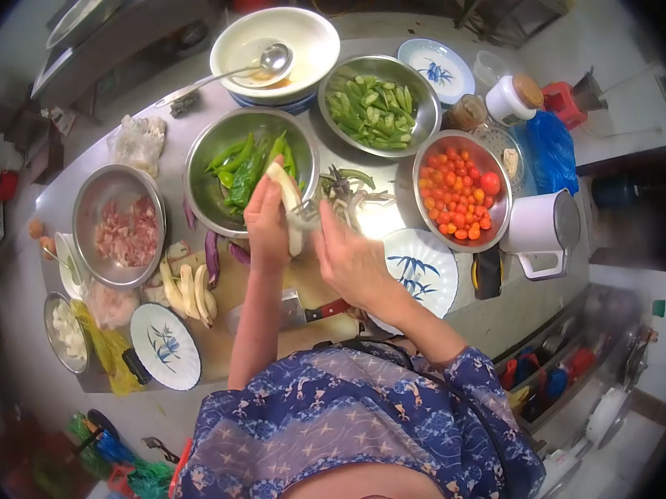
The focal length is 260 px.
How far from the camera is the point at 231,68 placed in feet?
1.42

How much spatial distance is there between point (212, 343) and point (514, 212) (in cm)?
80.9

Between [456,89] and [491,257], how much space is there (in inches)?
19.11

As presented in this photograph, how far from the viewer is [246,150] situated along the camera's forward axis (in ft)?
1.73

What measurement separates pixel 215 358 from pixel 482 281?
71.5 centimetres

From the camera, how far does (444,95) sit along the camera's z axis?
566mm

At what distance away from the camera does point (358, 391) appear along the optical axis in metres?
0.25

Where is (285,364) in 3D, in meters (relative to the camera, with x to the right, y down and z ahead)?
(-0.066, 0.163, 0.334)

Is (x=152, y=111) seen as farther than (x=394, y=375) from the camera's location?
Yes

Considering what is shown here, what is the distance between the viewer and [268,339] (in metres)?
0.37

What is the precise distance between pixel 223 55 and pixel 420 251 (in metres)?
0.64

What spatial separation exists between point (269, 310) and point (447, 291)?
0.41 meters

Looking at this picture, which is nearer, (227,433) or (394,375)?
(227,433)

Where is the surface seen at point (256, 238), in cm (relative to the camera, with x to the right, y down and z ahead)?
(-10.3, -1.5, 33.5)

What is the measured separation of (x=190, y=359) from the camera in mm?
494

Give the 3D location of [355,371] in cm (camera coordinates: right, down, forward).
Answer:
(2.9, 15.1, 29.1)

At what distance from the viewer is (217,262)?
0.50 m

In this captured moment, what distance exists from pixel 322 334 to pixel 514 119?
78.1 cm

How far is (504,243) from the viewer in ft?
1.88

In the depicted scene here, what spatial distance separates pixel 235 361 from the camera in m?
0.36

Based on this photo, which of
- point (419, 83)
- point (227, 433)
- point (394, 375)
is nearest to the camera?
point (227, 433)

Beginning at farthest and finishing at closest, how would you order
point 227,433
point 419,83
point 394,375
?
point 419,83 > point 394,375 > point 227,433
